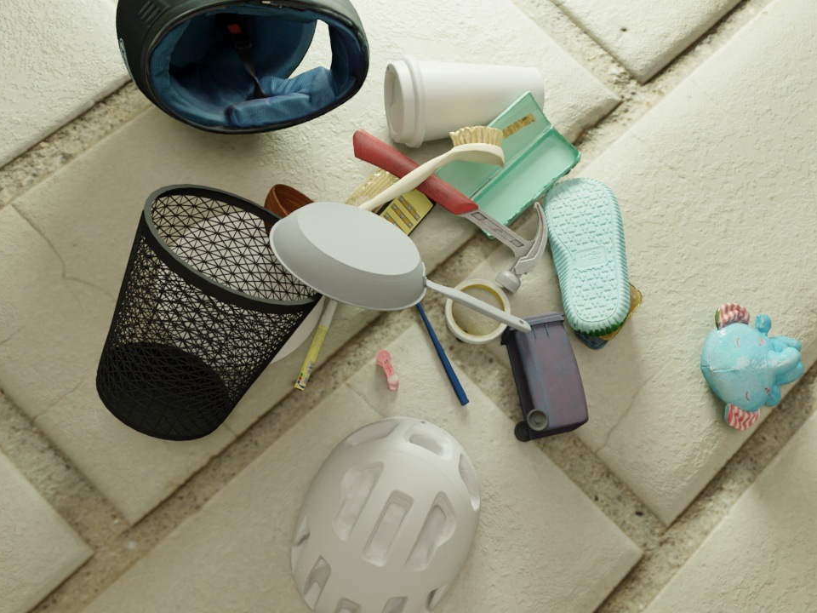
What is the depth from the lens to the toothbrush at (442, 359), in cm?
110.6
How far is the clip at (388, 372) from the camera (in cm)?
107.6
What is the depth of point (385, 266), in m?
0.954
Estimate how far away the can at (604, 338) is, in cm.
113.1
